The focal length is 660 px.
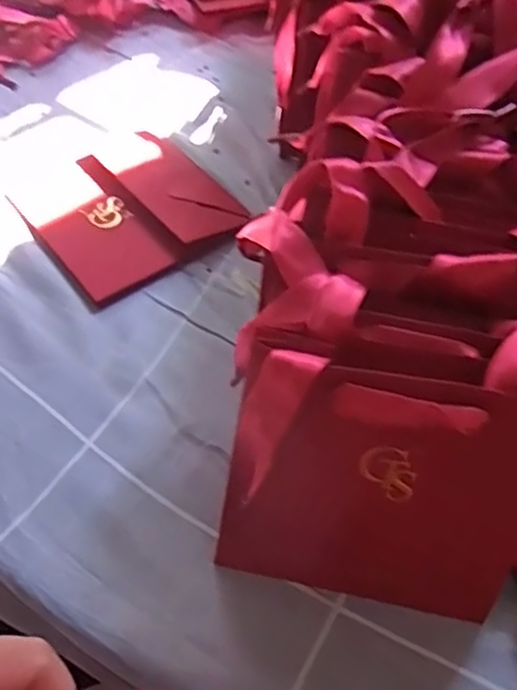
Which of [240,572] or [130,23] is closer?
[240,572]

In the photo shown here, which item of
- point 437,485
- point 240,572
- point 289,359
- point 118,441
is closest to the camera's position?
point 289,359

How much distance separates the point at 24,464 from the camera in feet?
1.207

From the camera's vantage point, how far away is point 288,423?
0.865 ft

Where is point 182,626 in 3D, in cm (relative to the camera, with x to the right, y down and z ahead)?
(-3.7, 13.8, 31.8)

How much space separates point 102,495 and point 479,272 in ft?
0.744

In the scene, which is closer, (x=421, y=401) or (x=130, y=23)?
(x=421, y=401)

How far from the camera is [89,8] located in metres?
0.638

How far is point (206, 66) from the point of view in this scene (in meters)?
0.636

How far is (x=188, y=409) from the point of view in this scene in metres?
0.397

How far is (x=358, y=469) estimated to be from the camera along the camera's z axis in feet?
0.949

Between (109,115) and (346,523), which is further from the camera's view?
(109,115)

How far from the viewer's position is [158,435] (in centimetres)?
38.6

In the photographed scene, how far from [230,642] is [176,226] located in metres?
0.280

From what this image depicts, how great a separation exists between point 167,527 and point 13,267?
220 mm

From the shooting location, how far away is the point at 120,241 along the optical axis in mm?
475

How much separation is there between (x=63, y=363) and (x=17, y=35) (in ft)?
1.254

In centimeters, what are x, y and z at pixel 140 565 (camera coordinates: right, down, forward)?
(-6.1, 11.4, 33.7)

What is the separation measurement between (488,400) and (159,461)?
0.191m

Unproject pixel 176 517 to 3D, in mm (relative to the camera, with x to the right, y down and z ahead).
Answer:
(-44, 93, 353)

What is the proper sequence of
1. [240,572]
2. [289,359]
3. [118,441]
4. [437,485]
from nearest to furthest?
[289,359] → [437,485] → [240,572] → [118,441]

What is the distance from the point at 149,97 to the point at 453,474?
47.0cm

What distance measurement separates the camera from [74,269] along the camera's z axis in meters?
0.452
